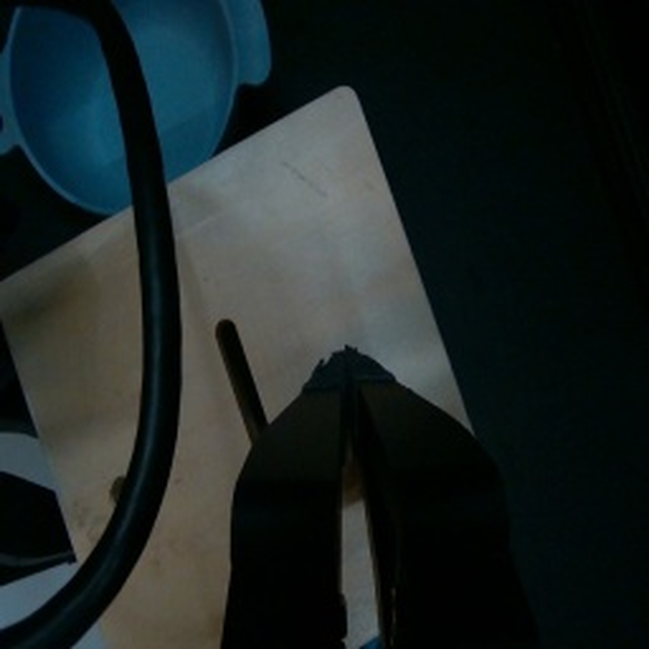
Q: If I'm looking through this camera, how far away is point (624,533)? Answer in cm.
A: 25.8cm.
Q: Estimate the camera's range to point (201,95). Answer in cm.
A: 24.9cm.
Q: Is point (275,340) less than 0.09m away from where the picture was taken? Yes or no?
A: No.
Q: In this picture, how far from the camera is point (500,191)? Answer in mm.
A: 266mm.
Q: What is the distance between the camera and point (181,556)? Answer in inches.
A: 5.7in.
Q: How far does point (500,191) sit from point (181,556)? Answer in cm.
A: 24.6cm.
